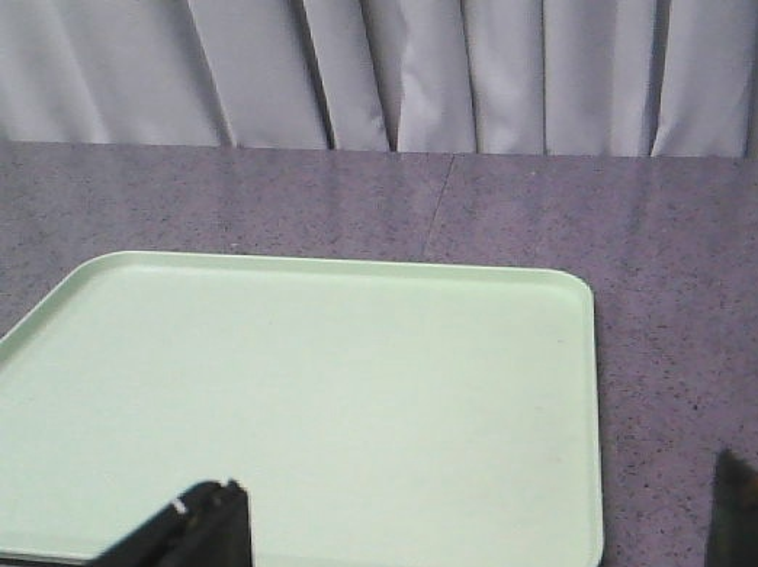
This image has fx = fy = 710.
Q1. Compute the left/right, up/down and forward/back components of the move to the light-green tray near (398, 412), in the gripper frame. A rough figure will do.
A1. left: 4 cm, down: 12 cm and forward: 27 cm

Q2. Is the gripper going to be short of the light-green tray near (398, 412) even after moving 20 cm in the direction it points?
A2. yes

